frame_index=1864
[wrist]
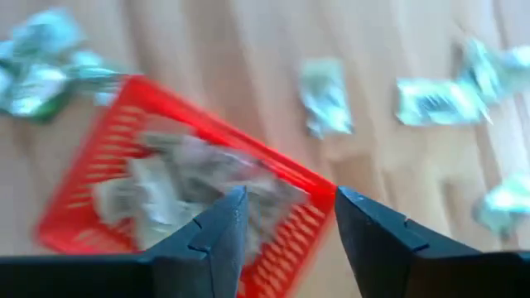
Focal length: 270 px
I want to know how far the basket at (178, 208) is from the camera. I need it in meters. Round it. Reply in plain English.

From the lens, the basket at (178, 208) is about 0.19m away.

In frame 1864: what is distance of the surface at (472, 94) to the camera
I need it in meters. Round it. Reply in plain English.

The distance from the camera to the surface at (472, 94) comes out to 0.23m.

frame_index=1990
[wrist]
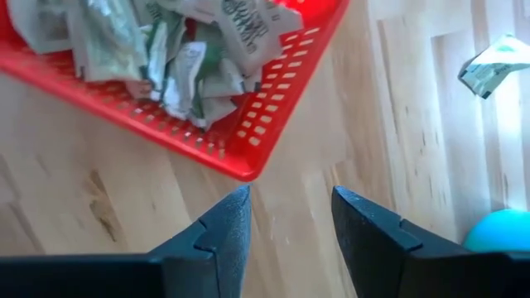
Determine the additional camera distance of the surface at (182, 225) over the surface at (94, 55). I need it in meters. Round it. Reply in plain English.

The surface at (182, 225) is more remote from the camera than the surface at (94, 55) by 0.06m.

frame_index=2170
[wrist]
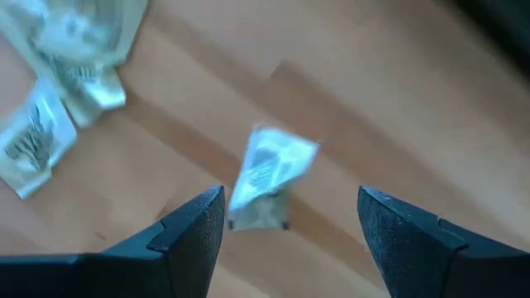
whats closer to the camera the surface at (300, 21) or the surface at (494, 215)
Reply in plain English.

Checking the surface at (300, 21) against the surface at (494, 215), the one with less depth is the surface at (300, 21).

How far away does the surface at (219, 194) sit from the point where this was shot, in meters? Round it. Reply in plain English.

From where the picture was taken, the surface at (219, 194) is about 0.10m away.

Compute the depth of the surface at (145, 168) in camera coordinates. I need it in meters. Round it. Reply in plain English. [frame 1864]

Measured from the camera, the surface at (145, 168) is 0.19m away.

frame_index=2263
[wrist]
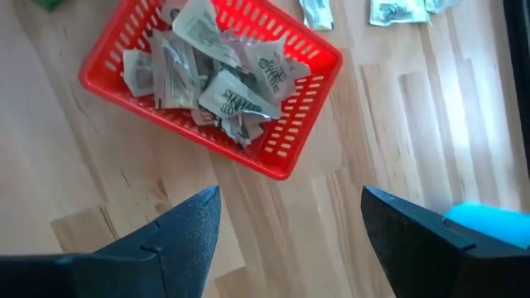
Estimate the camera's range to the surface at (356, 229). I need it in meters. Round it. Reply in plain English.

The z-distance from the camera to the surface at (356, 229) is 0.30m.

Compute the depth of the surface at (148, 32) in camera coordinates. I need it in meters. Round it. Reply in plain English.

The z-distance from the camera to the surface at (148, 32) is 0.21m.

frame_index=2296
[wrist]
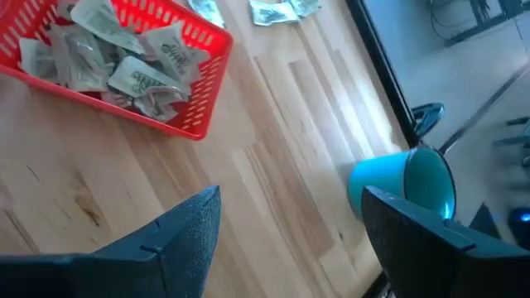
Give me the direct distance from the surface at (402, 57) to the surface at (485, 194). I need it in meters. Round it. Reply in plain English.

The surface at (485, 194) lies at a distance from the surface at (402, 57) of about 1.42m.

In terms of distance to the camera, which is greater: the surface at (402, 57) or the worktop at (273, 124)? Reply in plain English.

Of the surface at (402, 57) and the worktop at (273, 124), the one with the larger depth is the surface at (402, 57).

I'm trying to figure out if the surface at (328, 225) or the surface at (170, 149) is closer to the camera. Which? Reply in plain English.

Between the surface at (328, 225) and the surface at (170, 149), the one that comes first in depth is the surface at (170, 149).

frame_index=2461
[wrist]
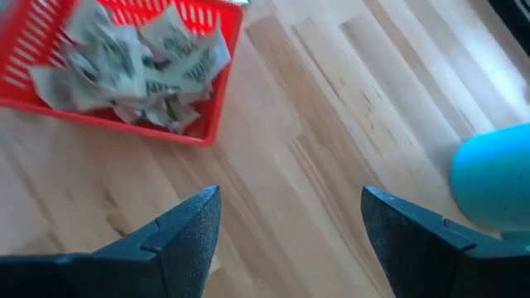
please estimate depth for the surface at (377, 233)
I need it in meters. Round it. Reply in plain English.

The estimated depth of the surface at (377, 233) from the camera is 0.09m.

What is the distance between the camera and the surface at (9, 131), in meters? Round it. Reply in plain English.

Judging by eye, the surface at (9, 131) is 0.22m from the camera.

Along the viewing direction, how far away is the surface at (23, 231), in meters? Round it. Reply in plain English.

The range from the camera to the surface at (23, 231) is 0.21m.

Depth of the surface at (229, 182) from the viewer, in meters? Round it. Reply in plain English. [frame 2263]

Judging by eye, the surface at (229, 182) is 0.25m from the camera.

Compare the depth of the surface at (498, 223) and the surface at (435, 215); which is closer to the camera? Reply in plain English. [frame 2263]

From the camera's viewpoint, the closer of the surface at (498, 223) and the surface at (435, 215) is the surface at (435, 215).

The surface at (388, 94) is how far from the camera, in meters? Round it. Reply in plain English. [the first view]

The surface at (388, 94) is at a depth of 0.23m.

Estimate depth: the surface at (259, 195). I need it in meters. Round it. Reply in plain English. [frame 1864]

The surface at (259, 195) lies at roughly 0.19m from the camera.

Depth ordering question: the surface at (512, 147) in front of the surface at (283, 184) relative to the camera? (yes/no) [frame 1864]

No

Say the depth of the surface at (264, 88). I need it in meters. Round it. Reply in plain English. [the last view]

The estimated depth of the surface at (264, 88) from the camera is 0.26m.

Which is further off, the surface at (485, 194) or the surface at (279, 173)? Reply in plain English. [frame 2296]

Ranking the surface at (485, 194) and the surface at (279, 173) by depth, the farther comes out as the surface at (485, 194).

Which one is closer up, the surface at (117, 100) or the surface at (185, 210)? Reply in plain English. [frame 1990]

The nearer to the camera, of the surface at (117, 100) and the surface at (185, 210), is the surface at (117, 100).

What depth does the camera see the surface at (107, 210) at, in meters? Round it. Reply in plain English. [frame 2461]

The surface at (107, 210) is at a depth of 0.22m.

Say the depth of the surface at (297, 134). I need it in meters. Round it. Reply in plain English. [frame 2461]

From the lens, the surface at (297, 134) is about 0.26m away.

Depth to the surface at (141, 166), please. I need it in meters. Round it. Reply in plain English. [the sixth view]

The range from the camera to the surface at (141, 166) is 0.23m.

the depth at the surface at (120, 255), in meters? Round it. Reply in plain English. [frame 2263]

The surface at (120, 255) lies at roughly 0.06m from the camera.

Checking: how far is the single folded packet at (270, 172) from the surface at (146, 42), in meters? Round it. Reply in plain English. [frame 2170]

The segment joining the single folded packet at (270, 172) and the surface at (146, 42) has a length of 0.09m.

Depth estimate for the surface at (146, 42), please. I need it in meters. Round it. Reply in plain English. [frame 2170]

Judging by eye, the surface at (146, 42) is 0.13m from the camera.

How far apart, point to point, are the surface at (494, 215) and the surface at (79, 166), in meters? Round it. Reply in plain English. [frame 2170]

The segment joining the surface at (494, 215) and the surface at (79, 166) has a length of 0.24m.

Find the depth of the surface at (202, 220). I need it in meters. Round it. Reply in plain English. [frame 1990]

The surface at (202, 220) sits 0.07m from the camera.

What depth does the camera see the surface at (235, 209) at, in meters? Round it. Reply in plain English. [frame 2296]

The distance from the camera to the surface at (235, 209) is 0.30m.

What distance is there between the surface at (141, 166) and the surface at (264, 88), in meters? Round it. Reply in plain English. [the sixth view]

The Euclidean distance from the surface at (141, 166) to the surface at (264, 88) measures 0.13m.

